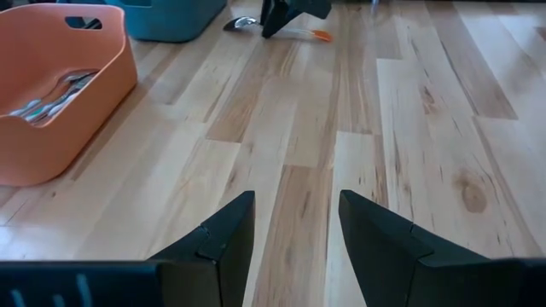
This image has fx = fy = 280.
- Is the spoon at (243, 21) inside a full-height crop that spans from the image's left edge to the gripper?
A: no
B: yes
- B
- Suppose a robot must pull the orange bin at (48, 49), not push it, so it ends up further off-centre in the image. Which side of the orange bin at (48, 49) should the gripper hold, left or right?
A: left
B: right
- A
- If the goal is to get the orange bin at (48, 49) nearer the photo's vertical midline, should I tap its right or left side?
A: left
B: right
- A
